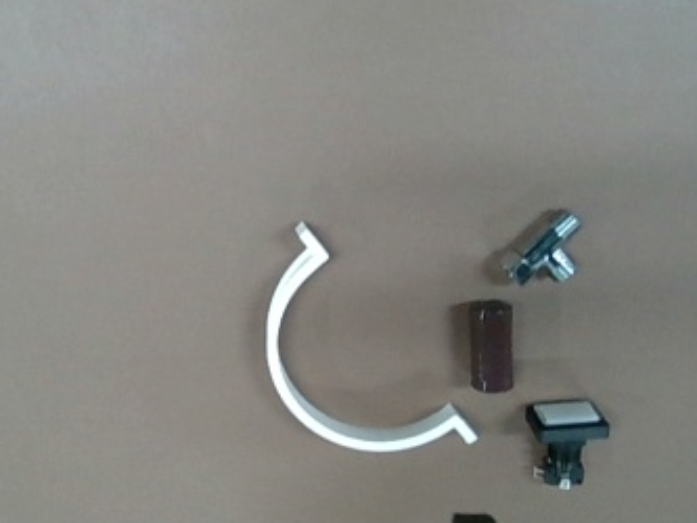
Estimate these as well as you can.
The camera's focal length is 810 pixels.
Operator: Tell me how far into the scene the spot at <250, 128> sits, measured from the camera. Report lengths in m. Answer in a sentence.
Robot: The spot at <250, 128> is at a depth of 0.555 metres.
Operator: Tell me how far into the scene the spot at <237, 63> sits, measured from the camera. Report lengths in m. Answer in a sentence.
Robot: The spot at <237, 63> is at a depth of 0.545 metres.
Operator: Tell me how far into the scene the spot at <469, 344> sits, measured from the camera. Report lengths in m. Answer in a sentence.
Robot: The spot at <469, 344> is at a depth of 0.604 metres.
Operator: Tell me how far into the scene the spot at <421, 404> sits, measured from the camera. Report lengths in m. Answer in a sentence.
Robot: The spot at <421, 404> is at a depth of 0.612 metres.
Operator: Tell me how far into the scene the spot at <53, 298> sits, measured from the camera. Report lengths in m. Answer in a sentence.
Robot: The spot at <53, 298> is at a depth of 0.568 metres.
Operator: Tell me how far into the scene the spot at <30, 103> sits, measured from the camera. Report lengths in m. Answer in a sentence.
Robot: The spot at <30, 103> is at a depth of 0.537 metres.
